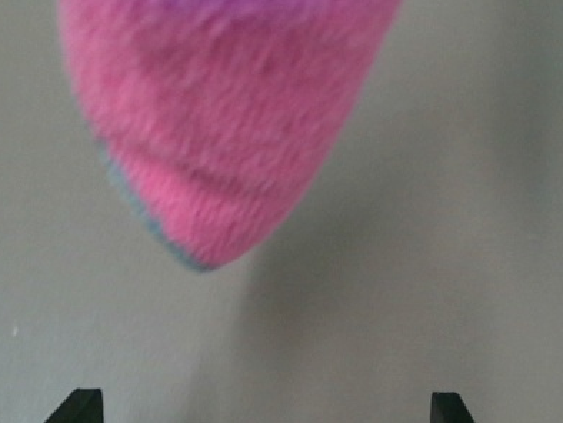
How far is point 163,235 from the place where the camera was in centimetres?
15.7

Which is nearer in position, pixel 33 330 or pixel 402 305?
pixel 33 330

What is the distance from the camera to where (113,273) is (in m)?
0.250

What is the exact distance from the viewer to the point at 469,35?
1.137 ft

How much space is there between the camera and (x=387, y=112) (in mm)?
311

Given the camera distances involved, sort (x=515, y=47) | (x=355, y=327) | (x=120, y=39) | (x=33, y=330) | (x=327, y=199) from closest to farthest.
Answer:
(x=120, y=39) → (x=33, y=330) → (x=355, y=327) → (x=327, y=199) → (x=515, y=47)

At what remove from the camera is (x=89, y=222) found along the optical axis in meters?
0.258

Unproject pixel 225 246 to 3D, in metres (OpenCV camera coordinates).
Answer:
(-0.016, 0.010, 0.157)

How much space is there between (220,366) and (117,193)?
0.094 meters

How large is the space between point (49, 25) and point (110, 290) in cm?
15.4

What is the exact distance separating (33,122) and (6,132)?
1.3 cm

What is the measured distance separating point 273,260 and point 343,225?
0.134 feet

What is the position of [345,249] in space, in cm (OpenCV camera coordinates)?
(3.1, 1.8, 27.2)

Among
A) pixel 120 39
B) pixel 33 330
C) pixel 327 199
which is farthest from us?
pixel 327 199

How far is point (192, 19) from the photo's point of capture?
11.5 cm

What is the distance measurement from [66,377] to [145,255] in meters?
0.060

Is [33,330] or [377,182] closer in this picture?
[33,330]

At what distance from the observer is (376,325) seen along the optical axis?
258mm

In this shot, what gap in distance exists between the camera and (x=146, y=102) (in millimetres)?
128

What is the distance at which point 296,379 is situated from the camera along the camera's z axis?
24.3cm

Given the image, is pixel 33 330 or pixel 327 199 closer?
pixel 33 330

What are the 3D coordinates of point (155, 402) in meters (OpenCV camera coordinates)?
(-0.052, 0.078, 0.230)

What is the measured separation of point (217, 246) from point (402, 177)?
0.163 m
